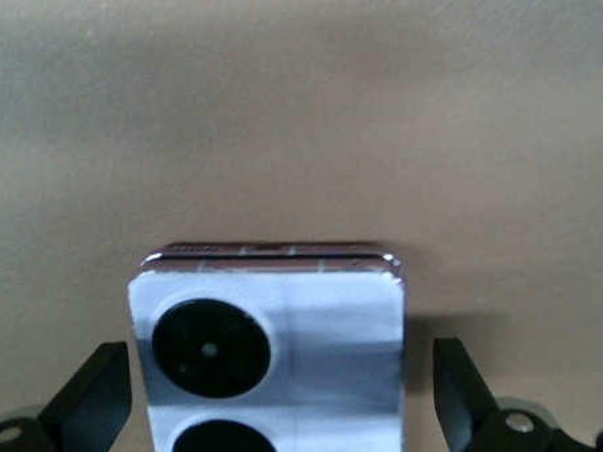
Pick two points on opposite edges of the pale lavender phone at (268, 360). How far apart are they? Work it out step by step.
Physical size ~ 7.0 cm
Endpoints: (140, 360), (400, 360)
Apparent size = 400 - 140 = 260 px
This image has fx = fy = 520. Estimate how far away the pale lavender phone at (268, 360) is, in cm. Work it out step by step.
Depth = focal length * physical size / apparent size = 520 * 7.0 / 260 = 14.0 cm
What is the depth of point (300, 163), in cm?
14.2
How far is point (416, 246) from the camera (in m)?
0.147
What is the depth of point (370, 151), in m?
0.139
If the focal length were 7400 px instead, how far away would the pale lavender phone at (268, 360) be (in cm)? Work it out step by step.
Depth = focal length * physical size / apparent size = 7400 * 7.0 / 260 = 199.2 cm
